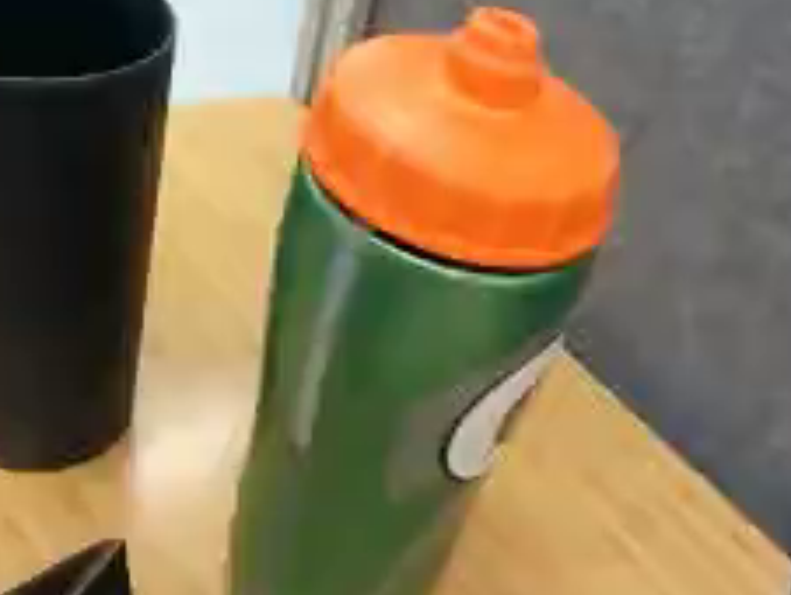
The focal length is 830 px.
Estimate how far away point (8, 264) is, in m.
0.246
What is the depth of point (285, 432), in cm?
22.0
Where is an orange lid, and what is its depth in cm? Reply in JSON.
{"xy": [460, 145], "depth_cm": 16.5}
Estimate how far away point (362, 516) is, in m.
0.226
